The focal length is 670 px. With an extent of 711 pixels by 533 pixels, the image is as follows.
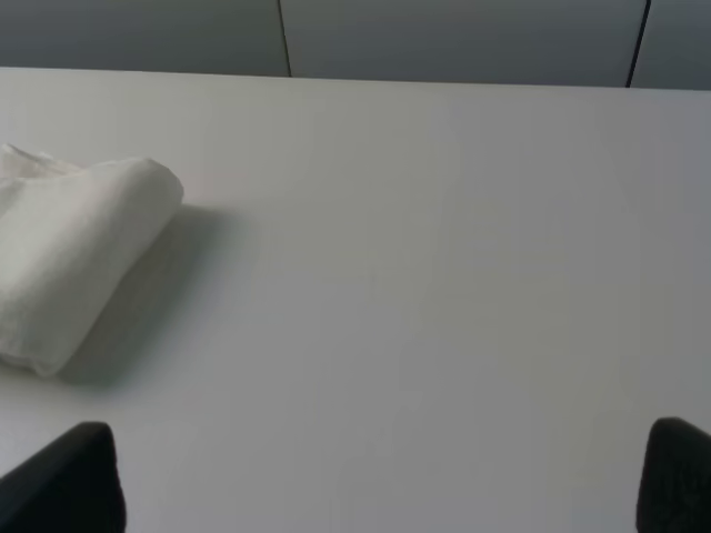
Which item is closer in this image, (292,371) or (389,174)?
(292,371)

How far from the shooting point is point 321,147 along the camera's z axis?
59.5 centimetres

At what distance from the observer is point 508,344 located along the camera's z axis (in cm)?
44.0

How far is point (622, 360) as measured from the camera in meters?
0.426

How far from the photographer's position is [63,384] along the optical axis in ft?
1.446

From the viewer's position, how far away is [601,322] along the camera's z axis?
1.465 ft

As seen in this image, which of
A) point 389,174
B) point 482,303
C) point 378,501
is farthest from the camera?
point 389,174

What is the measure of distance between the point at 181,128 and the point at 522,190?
0.316 metres

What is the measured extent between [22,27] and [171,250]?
22.01 inches

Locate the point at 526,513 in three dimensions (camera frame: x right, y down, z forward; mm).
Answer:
(93, 131, 365)

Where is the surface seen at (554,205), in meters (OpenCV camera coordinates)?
(0.157, -0.051, 0.524)

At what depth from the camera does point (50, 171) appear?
1.825 feet

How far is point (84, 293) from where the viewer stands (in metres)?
0.433

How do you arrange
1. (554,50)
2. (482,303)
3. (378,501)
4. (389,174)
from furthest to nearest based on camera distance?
1. (554,50)
2. (389,174)
3. (482,303)
4. (378,501)

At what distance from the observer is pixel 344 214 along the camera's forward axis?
533 millimetres

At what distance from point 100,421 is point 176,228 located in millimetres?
173

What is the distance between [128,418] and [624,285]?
0.341 metres

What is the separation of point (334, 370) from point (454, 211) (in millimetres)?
172

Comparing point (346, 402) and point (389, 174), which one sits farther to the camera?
point (389, 174)

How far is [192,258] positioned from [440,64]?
0.450 metres

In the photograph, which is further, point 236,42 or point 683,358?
point 236,42

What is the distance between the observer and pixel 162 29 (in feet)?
2.800

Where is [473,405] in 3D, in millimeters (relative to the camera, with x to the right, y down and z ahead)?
(74, 83, 411)
